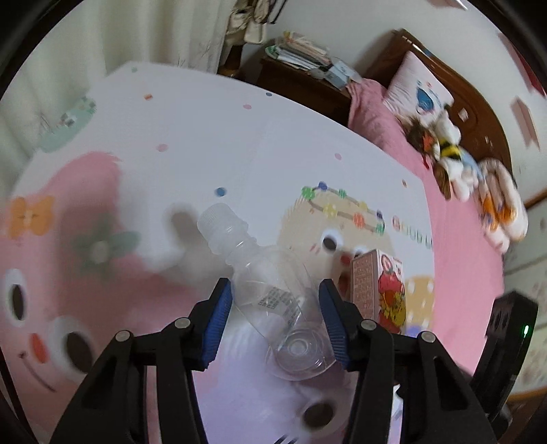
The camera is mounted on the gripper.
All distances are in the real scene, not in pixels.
Tell me the distance between point column 349, row 149 and point column 411, row 125. Answer: about 0.709 m
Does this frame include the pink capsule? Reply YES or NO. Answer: NO
Locate a nightstand and estimate the distance from the camera (m). If something is missing from the image, reply 'null'. Answer: column 301, row 79, 0.718 m
Point column 302, row 50 or the cartoon-print bedspread at column 191, row 130: which one is farther away from the camera? If something is missing from the image, reply 'null'. Answer: point column 302, row 50
